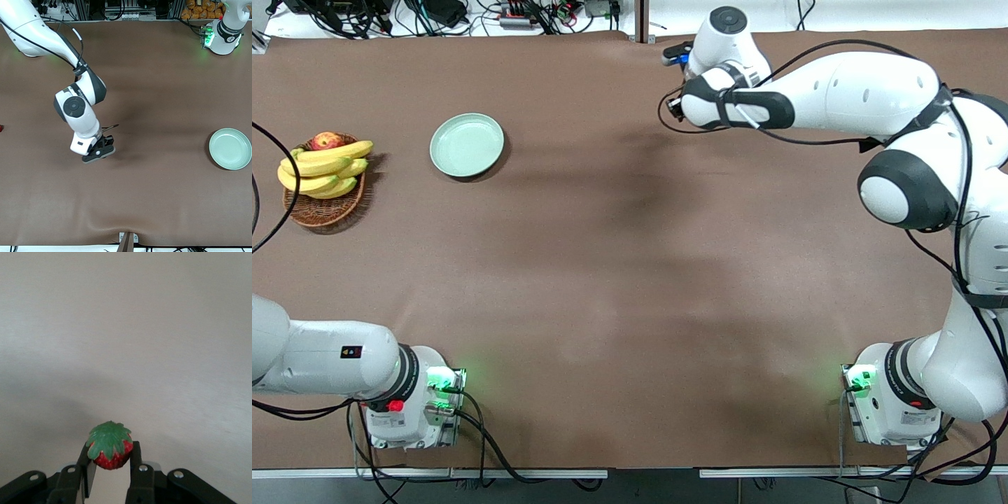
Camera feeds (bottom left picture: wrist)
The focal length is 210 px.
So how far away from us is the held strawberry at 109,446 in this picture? 0.136 m
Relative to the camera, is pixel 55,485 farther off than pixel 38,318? no
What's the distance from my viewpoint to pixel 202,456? 0.231 m
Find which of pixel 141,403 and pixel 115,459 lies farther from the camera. pixel 141,403
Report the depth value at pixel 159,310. 0.246 m
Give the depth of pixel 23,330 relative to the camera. 0.254 m
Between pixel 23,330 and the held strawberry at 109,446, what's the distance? 0.196 m
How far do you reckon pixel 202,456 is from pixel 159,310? 0.176 m
